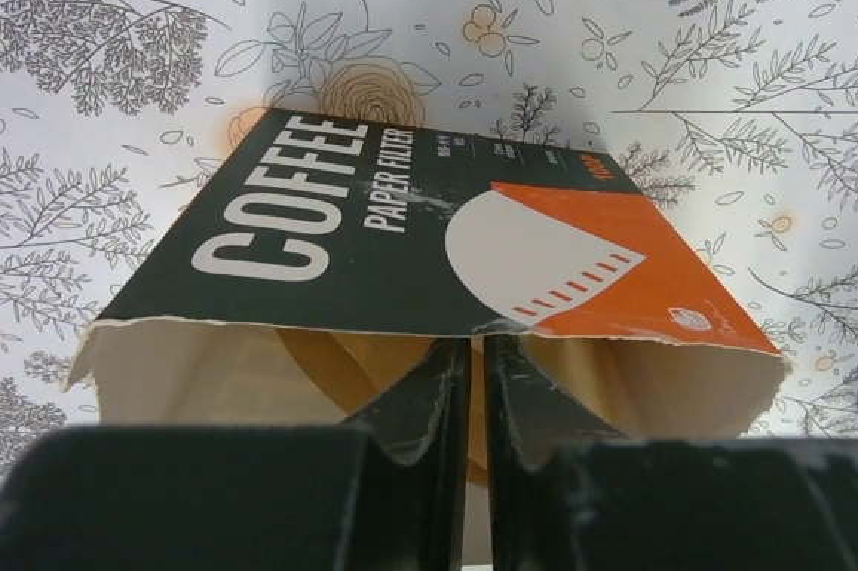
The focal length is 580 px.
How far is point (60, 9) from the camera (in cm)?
19.1
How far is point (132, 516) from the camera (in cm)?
3.1
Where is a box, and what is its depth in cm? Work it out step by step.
Pixel: (345, 242)
Edges: (143, 264), (714, 279)
Size in pixels = sqrt((714 - 143)**2 + (279 - 264)**2) = 571 px
Physical size ~ 13.1 cm
Distance from the camera = focal length * physical size / size in pixels = 580 * 13.1 / 571 = 13.3 cm
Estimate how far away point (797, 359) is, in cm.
28.9
